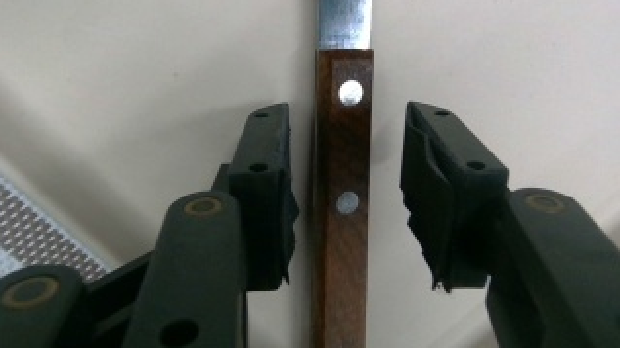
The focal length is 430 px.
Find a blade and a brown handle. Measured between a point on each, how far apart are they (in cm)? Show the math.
Blade: at (343, 2), depth ~ 9.4 cm
Brown handle: at (343, 65), depth ~ 8.9 cm
Offset across the image ~ 1.5 cm
Depth offset = 9.4 - 8.9 = 0.5 cm
Straight-line distance = sqrt(offset across the image**2 + depth offset**2) = sqrt(1.5**2 + 0.5**2) = 1.6 cm
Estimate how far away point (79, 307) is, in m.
0.048
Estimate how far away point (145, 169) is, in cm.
9.4
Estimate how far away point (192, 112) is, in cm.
9.4
